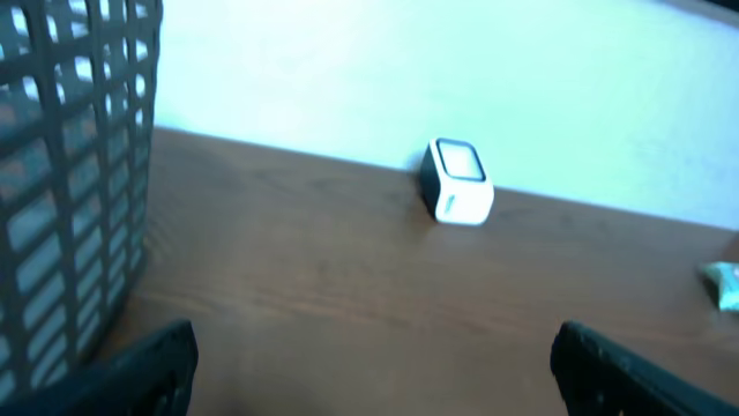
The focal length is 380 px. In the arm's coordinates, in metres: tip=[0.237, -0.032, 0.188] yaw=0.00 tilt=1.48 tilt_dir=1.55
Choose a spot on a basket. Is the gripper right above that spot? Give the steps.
Basket: pixel (81, 45)
Where the gripper would land: below the picture
Offset right in the picture ≈ -0.131 m
Offset up in the picture ≈ 0.101 m
Picture right, in the arm's axes = (cos(yaw), sin(yaw)) = (cos(0.00), sin(0.00)) = (1.000, 0.000)
Picture up, in the arm's axes = (-sin(yaw), cos(yaw)) = (0.000, 1.000)
Move = offset right × picture right + offset up × picture up = -0.131 × (1.000, 0.000) + 0.101 × (0.000, 1.000) = (-0.131, 0.101) m
Goal = tip + move = (0.237, -0.032) + (-0.131, 0.101) = (0.106, 0.069) m
Distance to move = √((-0.131)² + 0.101²) = 0.165 m
Lined up (within 0.02 m)? 0.165 ≥ 0.02, so no
